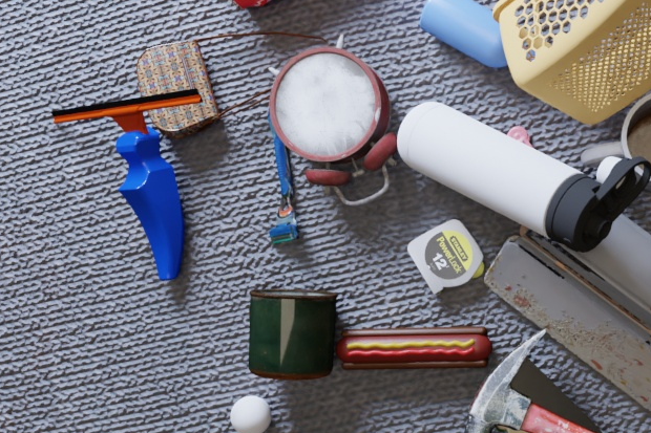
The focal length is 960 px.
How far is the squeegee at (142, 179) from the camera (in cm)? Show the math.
Edges: (160, 93), (161, 279)
Real span across the line of sight ~ 18.7 cm
Span in pixels = sqrt((161 - 160)**2 + (279 - 93)**2) = 186 px
Depth = focal length * real span / span in pixels = 960 * 18.7 / 186 = 96.5 cm
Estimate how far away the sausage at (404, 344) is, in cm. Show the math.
Edges: (336, 349), (492, 346)
Real span across the line of sight ~ 15.2 cm
Span in pixels = sqrt((492 - 336)**2 + (349 - 346)**2) = 156 px
Depth = focal length * real span / span in pixels = 960 * 15.2 / 156 = 93.5 cm
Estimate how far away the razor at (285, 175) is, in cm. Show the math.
Edges: (276, 132), (275, 244)
Real span across the line of sight ~ 11.3 cm
Span in pixels = sqrt((276 - 275)**2 + (244 - 132)**2) = 112 px
Depth = focal length * real span / span in pixels = 960 * 11.3 / 112 = 96.9 cm
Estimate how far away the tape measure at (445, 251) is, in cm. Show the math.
Edges: (420, 272), (476, 241)
Real span across the line of sight ~ 6.3 cm
Span in pixels = sqrt((476 - 420)**2 + (272 - 241)**2) = 64 px
Depth = focal length * real span / span in pixels = 960 * 6.3 / 64 = 94.5 cm
